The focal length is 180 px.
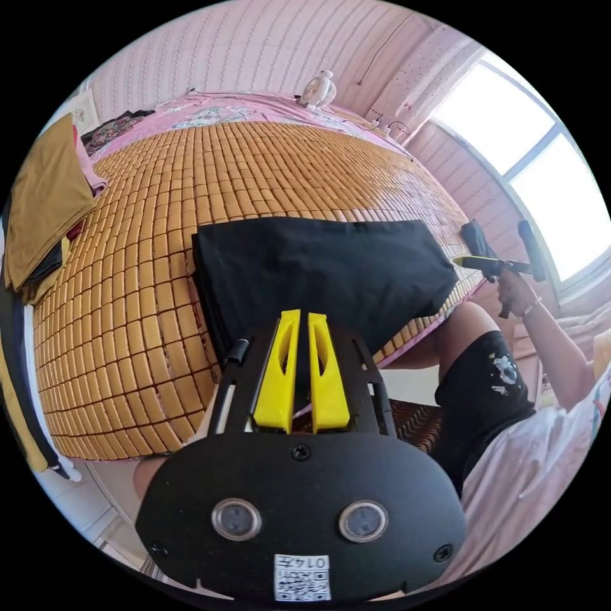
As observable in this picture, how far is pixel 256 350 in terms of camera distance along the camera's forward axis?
0.089 metres

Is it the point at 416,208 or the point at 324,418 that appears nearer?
the point at 324,418

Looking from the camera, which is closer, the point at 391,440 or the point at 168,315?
the point at 391,440

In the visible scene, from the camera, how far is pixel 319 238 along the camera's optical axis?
26.8 centimetres

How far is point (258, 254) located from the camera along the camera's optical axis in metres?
0.228

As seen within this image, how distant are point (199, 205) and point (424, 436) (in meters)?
0.589

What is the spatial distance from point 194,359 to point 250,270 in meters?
0.126

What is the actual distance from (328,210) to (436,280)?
28.0cm

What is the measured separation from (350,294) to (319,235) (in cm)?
10.6

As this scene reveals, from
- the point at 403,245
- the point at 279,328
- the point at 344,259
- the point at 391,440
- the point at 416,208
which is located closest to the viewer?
the point at 391,440

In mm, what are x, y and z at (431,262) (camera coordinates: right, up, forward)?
(293, 116, 357)

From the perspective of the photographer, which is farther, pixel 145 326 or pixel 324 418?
pixel 145 326

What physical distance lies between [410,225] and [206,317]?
48.6cm

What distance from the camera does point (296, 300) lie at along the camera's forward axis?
0.230 m

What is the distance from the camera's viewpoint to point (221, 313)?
0.190m

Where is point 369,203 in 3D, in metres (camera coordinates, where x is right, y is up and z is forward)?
(0.149, 0.257, 0.371)

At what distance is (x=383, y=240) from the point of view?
32.0 cm

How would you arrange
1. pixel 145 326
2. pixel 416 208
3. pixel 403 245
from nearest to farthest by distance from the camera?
pixel 145 326
pixel 403 245
pixel 416 208

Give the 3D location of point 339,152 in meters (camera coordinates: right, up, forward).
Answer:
(0.109, 0.531, 0.456)

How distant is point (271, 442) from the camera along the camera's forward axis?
0.048 metres

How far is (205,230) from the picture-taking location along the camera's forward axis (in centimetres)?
21.3

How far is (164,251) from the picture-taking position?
0.646ft

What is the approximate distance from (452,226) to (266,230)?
76.6 centimetres
